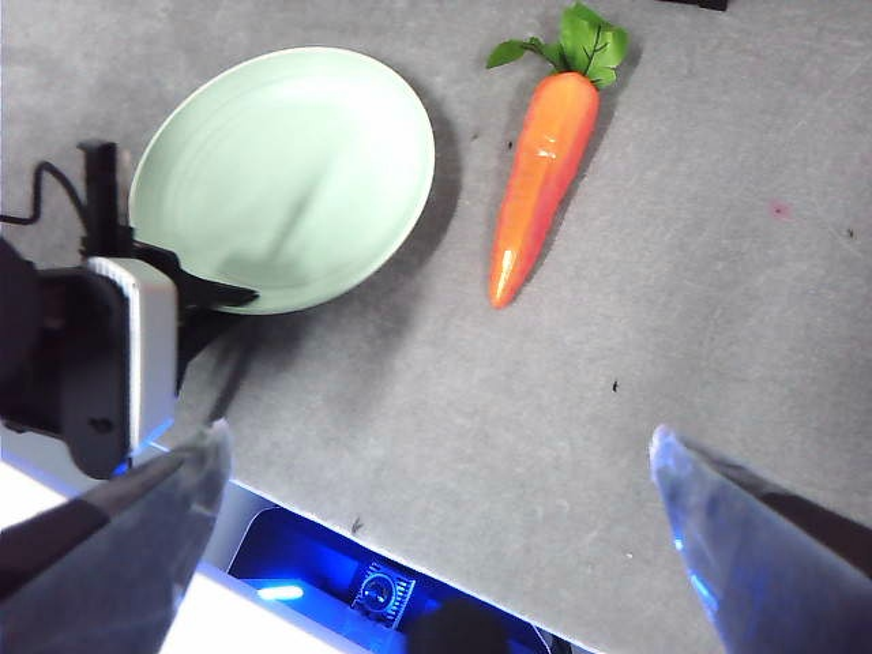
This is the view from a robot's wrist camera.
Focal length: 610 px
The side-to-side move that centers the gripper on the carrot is 8 centimetres to the right.
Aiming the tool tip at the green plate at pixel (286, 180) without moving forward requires 11 centimetres to the left and 1 centimetre up.
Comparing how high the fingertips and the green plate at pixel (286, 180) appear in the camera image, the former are lower.
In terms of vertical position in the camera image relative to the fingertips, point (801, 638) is further down.
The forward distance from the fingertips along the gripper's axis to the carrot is 28 centimetres.
